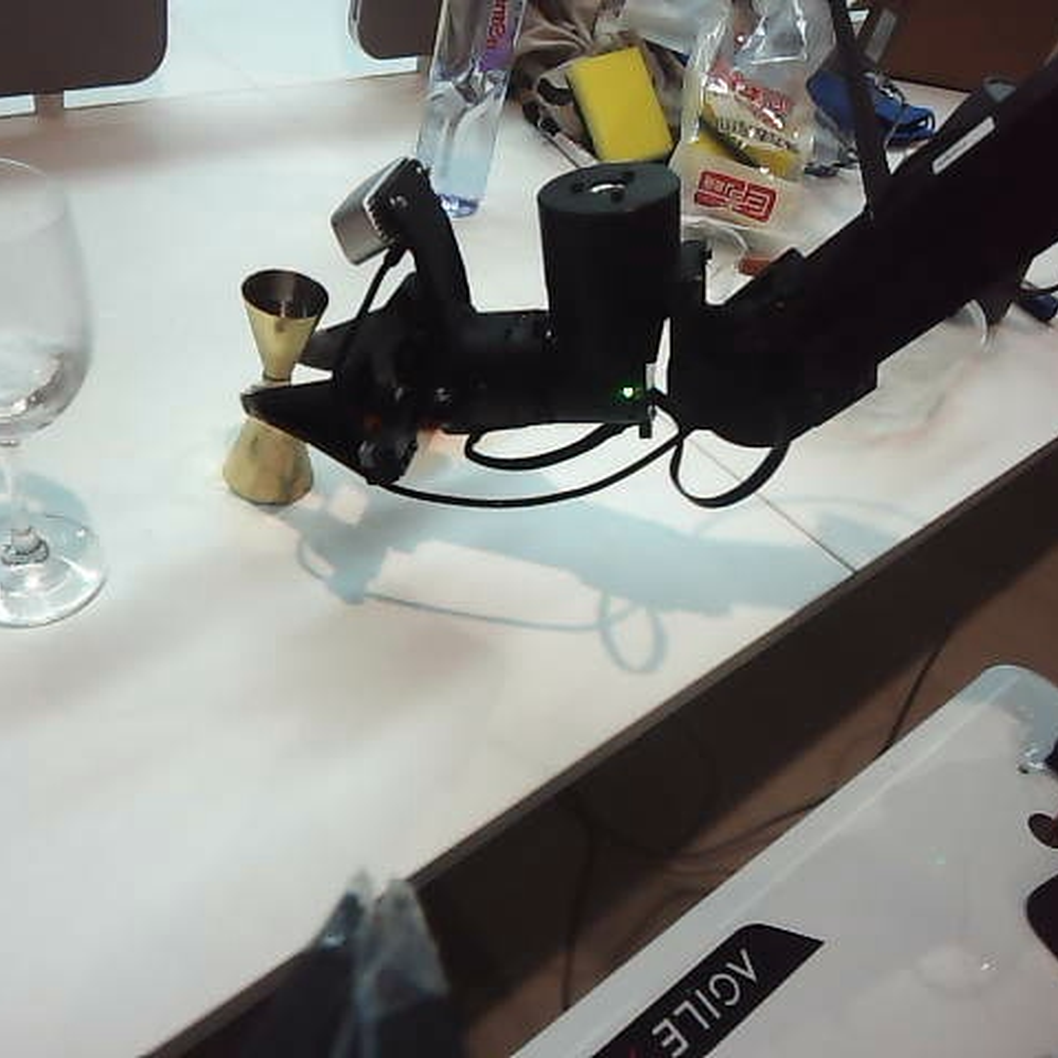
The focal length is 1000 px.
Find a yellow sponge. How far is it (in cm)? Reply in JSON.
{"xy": [616, 98], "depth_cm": 94.3}
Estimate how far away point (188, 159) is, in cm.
82.8
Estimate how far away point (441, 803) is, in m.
0.458
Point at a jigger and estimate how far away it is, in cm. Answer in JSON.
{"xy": [267, 463], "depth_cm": 55.9}
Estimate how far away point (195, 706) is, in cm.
46.9
